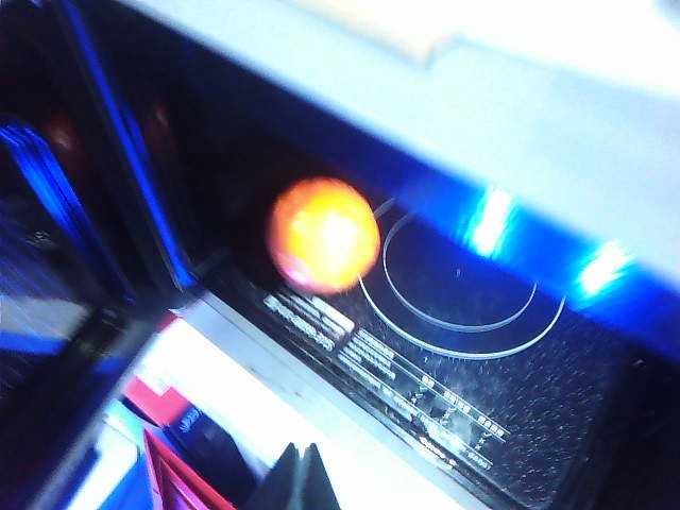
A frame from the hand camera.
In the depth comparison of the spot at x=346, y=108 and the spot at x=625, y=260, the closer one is the spot at x=625, y=260.
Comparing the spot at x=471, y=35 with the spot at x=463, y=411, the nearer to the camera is the spot at x=471, y=35.
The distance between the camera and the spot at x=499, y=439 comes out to 0.296 metres.
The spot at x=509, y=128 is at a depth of 0.130 metres.
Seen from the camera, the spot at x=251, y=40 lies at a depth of 0.149 metres.
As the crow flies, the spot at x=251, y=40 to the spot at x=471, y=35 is 0.069 metres.
